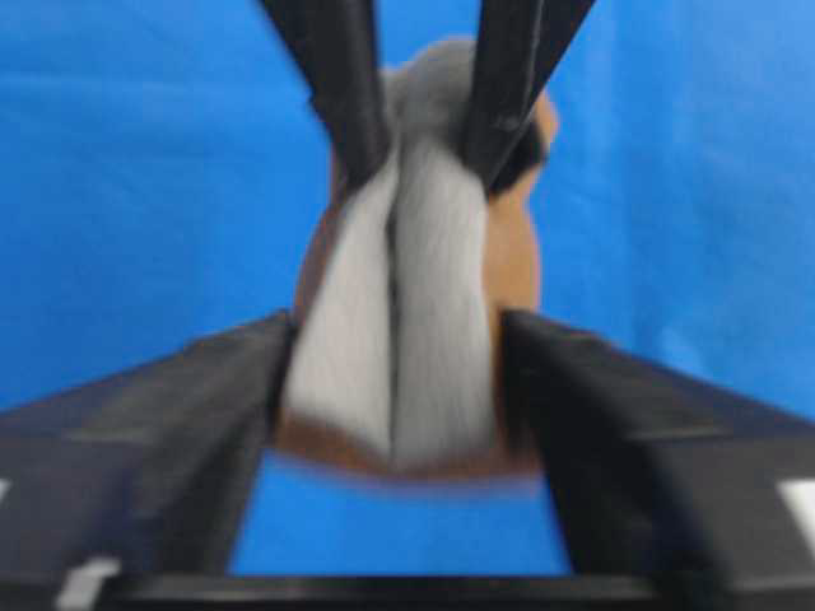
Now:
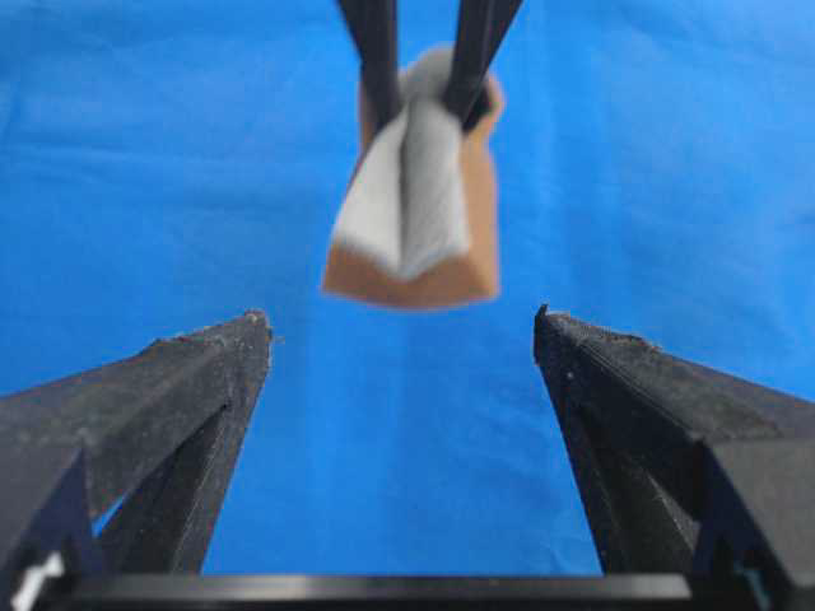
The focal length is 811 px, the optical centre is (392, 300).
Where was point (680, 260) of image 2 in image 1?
[768, 224]
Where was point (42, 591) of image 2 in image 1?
on the gripper
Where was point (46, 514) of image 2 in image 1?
on the gripper
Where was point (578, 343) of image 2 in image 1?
on the gripper
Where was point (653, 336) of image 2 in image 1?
[727, 331]
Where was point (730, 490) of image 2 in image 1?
on the gripper
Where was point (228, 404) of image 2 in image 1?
on the gripper
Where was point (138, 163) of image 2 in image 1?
[70, 97]
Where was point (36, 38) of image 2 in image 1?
out of view
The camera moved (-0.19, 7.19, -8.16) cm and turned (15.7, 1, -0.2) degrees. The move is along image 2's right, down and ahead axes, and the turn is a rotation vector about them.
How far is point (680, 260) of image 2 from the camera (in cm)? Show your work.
Same point in image 1: (768, 224)
Lens distortion: small
Without the rotation = (768, 224) rotated by (-15.7, -1, 0.2) degrees = (755, 449)
Disparity in y = 449 - 260 = 189 px
Pixels from centre = 449 - 300 = 149 px
Depth = (focal length * move down - pixels from centre * move ahead) / disparity = (811 * 7.19 - 149 * (-8.16)) / 189 = (5831.09 - (-1215.84)) / 189 = 7046.93 / 189 = 37.3 cm
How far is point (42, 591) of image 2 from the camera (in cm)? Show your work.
Same point in image 1: it moves with the camera, so can't triangulate
Estimated depth ≈ 8.5 cm
